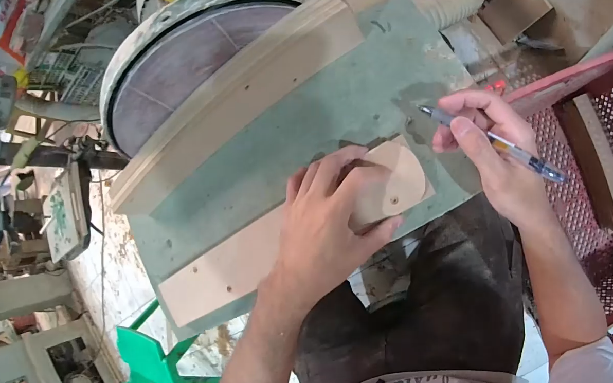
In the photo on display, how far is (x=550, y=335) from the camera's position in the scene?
0.859ft

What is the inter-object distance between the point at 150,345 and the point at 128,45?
0.99 m

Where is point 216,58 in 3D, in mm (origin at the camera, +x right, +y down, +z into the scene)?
(-95, -133, 292)

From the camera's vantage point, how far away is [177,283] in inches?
15.47

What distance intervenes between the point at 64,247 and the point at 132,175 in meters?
0.70

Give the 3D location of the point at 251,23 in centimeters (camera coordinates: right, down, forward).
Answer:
(-5.7, -15.9, 26.8)

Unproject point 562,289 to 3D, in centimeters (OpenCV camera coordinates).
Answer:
(24.4, 9.6, 22.1)

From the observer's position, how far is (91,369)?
138.8cm

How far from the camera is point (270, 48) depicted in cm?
28.1

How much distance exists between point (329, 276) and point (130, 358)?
1120 millimetres

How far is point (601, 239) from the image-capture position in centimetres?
62.1

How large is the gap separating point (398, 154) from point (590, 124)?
2.263 feet

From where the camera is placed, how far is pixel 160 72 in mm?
266

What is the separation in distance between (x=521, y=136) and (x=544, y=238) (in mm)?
96

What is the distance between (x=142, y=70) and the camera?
0.25 meters

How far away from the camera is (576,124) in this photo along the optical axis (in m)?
0.61

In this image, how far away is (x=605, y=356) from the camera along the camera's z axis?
189 millimetres
